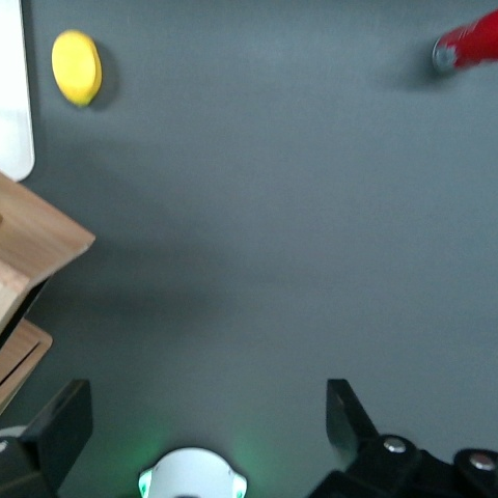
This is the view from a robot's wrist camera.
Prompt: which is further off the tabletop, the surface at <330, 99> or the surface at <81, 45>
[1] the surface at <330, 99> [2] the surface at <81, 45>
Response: 2

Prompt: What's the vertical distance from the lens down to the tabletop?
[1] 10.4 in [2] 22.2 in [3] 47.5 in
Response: 2

